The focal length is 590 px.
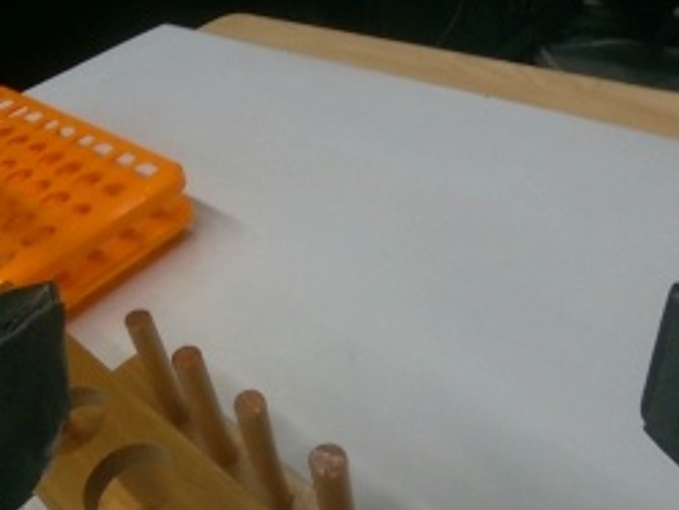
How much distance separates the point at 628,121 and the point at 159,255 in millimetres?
334

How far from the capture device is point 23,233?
292 mm

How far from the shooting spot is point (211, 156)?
42.2 cm

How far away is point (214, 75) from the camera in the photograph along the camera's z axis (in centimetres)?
53.3

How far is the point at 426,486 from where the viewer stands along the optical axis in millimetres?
221

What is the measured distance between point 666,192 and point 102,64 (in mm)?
513

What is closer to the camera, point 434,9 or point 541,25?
point 434,9

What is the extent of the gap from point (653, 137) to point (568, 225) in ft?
0.344

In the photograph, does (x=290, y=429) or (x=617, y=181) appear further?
(x=617, y=181)

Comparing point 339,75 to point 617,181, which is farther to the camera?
point 339,75

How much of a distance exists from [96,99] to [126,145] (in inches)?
8.50

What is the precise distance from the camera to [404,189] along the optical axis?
0.365m

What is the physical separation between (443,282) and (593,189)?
0.368ft

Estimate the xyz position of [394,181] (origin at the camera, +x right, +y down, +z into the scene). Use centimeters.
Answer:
(3.3, -4.5, 37.3)

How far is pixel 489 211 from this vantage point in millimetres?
341

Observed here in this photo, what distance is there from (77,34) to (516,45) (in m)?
1.231

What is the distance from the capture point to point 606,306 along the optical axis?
279mm

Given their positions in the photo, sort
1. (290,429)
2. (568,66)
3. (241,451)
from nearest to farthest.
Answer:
(241,451) < (290,429) < (568,66)

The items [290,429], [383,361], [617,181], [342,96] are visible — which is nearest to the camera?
[290,429]

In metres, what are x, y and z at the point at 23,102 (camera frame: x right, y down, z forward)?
(-0.232, -0.112, 0.419)

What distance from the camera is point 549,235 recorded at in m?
0.320

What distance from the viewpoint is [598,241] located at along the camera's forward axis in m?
0.312

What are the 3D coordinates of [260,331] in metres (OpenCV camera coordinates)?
(-0.039, 0.038, 0.288)
